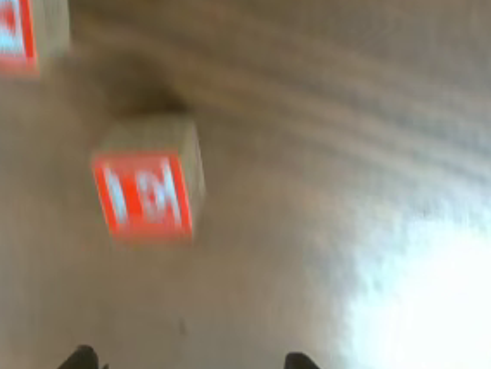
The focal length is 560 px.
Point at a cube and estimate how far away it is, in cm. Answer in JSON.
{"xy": [147, 168], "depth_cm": 18.3}
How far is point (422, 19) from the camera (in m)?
0.17
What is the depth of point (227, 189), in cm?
21.5
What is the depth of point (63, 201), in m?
0.23
